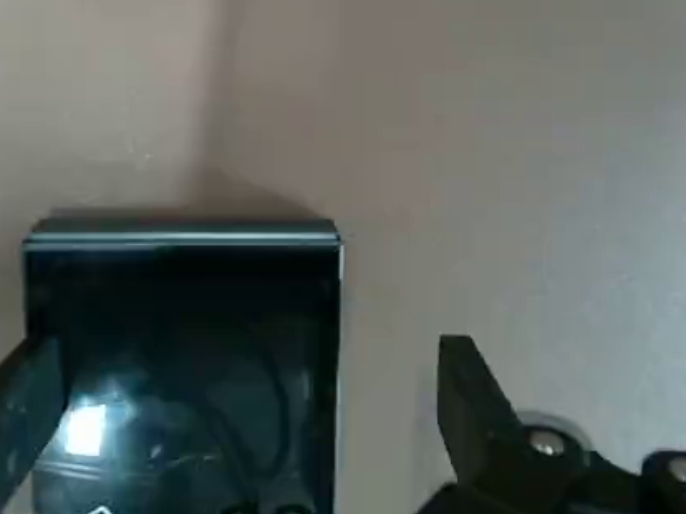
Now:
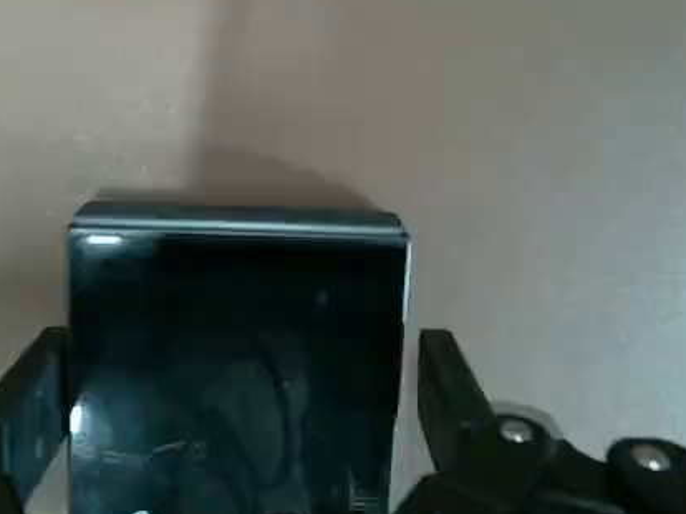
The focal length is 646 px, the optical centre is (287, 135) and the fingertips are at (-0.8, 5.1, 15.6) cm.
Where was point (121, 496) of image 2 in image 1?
[85, 494]
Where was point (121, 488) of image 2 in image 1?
[85, 486]
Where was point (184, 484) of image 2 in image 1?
[145, 481]
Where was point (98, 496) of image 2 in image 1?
[62, 495]
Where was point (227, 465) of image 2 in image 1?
[185, 461]
